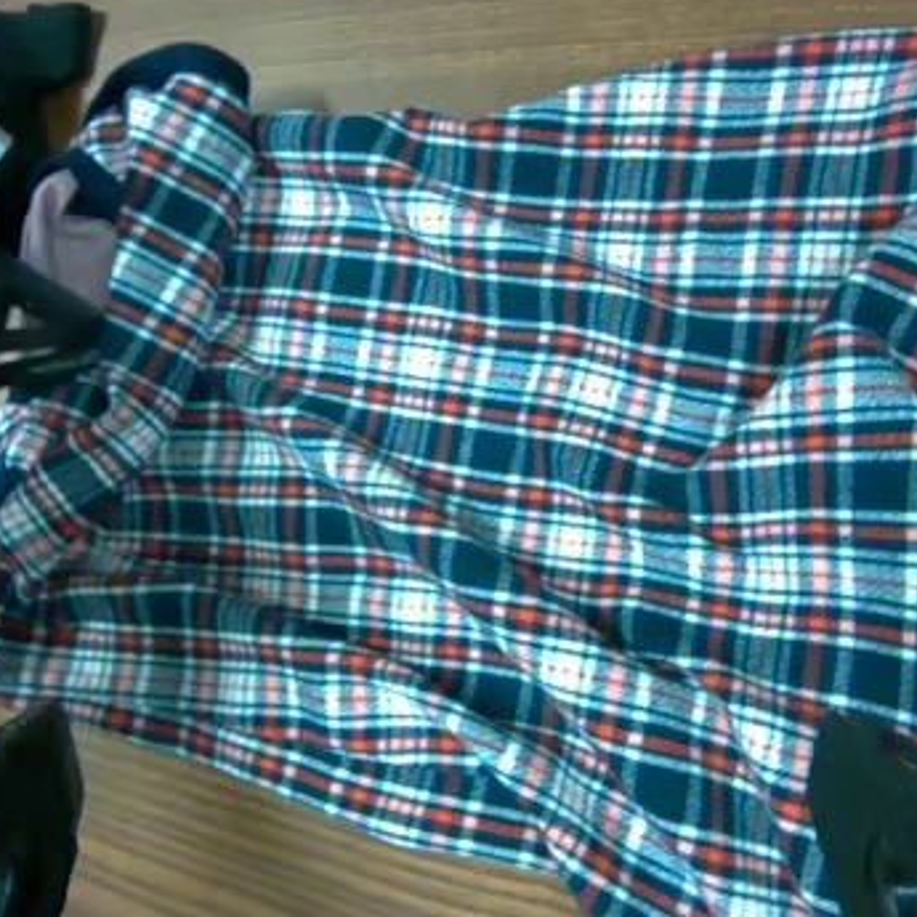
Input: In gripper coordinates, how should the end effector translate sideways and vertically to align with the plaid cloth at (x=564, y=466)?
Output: Move the gripper 0.043 m right and 0.102 m down.
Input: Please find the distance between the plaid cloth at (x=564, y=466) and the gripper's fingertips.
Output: 0.296 m from the fingertips.
